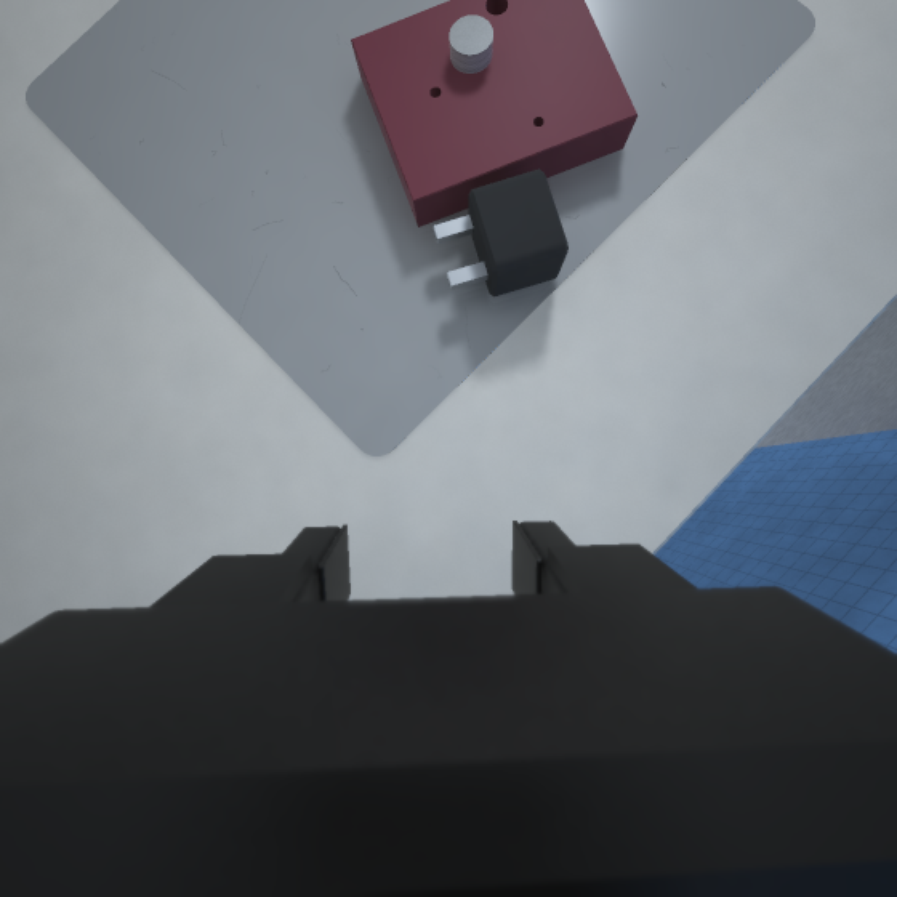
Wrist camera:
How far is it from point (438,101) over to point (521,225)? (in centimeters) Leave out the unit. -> 7
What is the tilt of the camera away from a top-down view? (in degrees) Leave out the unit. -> 6
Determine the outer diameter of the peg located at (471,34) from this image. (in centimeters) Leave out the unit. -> 2
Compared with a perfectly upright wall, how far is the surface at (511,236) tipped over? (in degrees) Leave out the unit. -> 90
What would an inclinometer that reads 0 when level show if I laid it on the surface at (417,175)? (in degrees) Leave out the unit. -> 0
